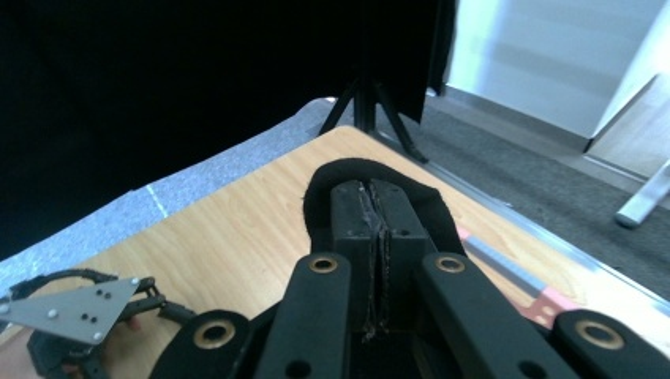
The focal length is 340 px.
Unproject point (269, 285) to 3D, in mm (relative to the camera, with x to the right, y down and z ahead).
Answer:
(-79, 117, 419)

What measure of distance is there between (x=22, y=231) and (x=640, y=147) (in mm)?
2361

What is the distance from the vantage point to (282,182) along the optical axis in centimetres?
54.9

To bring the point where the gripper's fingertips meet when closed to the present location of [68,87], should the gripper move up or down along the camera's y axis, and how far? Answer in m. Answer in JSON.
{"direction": "up", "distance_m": 0.296}

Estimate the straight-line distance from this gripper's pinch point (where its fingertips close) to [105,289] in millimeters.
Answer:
279

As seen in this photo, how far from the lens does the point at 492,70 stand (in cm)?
160.1

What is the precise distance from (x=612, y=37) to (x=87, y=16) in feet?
5.43

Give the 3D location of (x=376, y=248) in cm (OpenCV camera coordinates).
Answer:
(1.0, 1.4, 8.2)

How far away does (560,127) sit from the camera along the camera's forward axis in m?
1.48

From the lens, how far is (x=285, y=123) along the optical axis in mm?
1771

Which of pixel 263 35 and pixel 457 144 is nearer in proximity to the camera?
pixel 263 35

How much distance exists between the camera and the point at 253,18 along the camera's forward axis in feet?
3.96

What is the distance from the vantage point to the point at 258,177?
0.56 meters

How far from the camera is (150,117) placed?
1168 millimetres

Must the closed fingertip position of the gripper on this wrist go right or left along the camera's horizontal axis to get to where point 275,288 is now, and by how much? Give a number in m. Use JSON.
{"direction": "left", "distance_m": 0.080}

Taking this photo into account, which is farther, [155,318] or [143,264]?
[143,264]

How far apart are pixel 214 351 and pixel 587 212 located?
150.6 cm

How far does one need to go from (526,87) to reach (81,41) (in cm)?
164.7

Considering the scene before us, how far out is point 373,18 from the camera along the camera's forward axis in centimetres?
130.9

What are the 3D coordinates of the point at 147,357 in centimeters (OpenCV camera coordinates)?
(-20.0, 18.1, 36.6)

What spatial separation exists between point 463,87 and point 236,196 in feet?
5.21

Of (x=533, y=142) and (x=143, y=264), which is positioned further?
(x=533, y=142)

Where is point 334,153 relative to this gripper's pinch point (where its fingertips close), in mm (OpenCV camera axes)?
(-9, -67, 481)

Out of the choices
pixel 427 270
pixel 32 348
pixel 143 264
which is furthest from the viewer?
pixel 143 264

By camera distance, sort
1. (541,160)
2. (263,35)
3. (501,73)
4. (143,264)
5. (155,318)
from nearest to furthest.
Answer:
1. (155,318)
2. (143,264)
3. (263,35)
4. (541,160)
5. (501,73)

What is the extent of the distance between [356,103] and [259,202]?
45.56 inches

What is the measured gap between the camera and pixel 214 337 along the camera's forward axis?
5.7 centimetres
